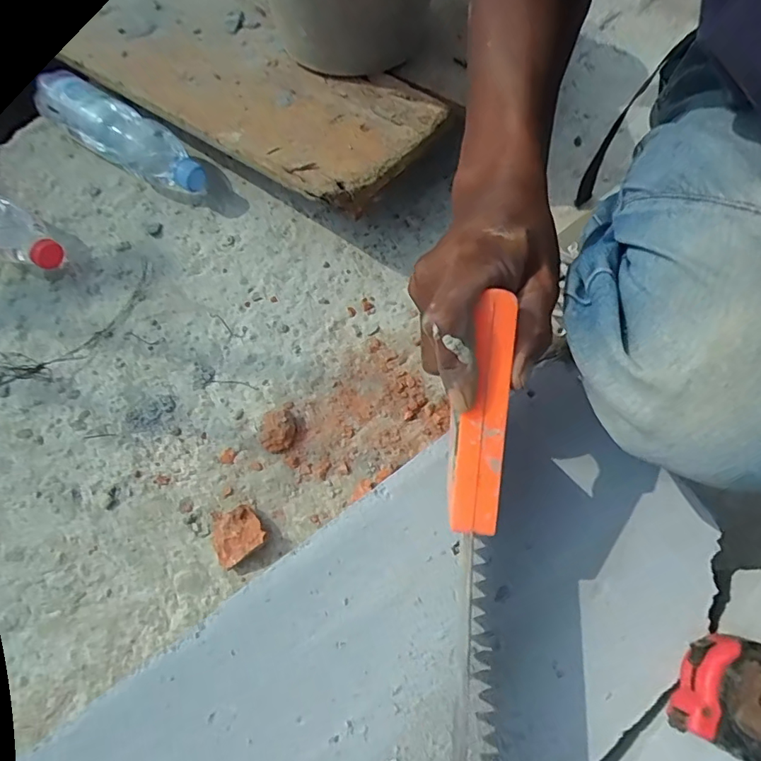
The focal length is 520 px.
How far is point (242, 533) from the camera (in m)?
0.461
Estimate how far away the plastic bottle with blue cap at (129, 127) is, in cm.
62.0
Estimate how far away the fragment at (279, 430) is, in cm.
51.2
